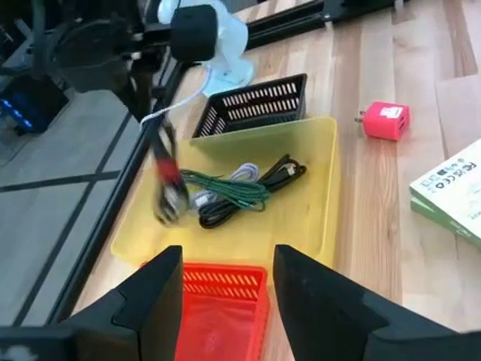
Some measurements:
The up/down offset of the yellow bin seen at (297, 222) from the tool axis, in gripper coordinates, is 10.7 cm down.
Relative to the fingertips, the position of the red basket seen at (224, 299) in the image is lower.
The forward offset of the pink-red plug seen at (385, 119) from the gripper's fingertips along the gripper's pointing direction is 30.8 cm.
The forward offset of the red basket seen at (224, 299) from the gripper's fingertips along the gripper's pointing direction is 22.7 cm.
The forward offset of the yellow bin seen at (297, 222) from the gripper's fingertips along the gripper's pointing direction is 27.6 cm.
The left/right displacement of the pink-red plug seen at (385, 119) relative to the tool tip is 19.9 cm to the right.
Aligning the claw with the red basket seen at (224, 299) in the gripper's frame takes 1.6 cm to the right and 17.6 cm down.
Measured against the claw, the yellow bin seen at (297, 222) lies right.
